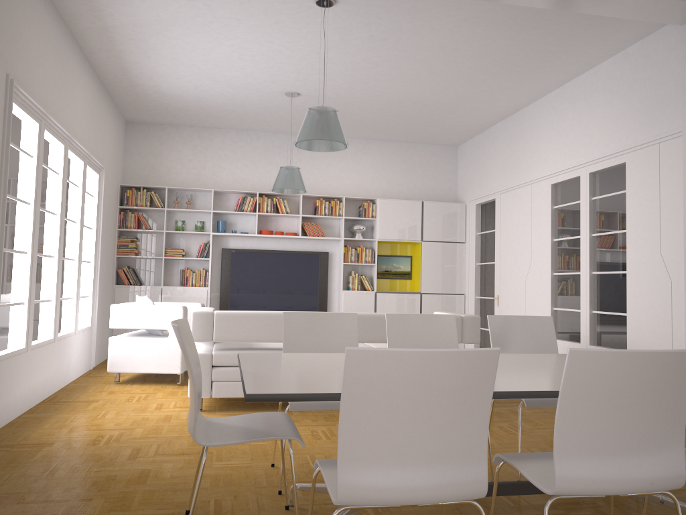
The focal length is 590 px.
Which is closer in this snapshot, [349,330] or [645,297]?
[349,330]

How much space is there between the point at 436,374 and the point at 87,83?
6.09 meters

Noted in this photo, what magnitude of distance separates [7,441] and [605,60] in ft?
20.8

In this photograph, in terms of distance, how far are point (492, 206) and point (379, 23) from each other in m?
4.81

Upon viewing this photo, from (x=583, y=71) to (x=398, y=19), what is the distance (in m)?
2.43

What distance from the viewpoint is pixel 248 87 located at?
733cm

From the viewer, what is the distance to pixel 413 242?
9.49 m

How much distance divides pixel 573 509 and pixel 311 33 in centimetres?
456

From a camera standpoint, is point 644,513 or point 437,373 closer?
point 437,373

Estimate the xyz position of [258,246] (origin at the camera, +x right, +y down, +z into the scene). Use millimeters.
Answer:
(-1310, 22, 9252)

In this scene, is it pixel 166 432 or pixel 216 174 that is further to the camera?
pixel 216 174

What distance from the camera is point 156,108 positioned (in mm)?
8314

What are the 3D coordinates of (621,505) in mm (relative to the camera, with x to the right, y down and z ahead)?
(1445, 1349, 3083)

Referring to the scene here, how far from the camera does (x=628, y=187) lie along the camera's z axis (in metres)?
5.76

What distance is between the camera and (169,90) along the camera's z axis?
7.51 metres

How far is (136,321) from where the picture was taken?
6255 millimetres

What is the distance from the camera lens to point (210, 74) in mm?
6885

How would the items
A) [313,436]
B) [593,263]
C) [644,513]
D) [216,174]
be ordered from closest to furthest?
[644,513]
[313,436]
[593,263]
[216,174]

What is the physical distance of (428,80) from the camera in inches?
272

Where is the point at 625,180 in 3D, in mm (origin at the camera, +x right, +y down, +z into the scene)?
(2794, -636, 5878)

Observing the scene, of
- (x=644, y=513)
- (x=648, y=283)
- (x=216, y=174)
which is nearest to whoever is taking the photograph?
(x=644, y=513)

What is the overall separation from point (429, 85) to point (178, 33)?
2.95m

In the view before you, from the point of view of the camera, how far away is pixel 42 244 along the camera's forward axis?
17.4 feet
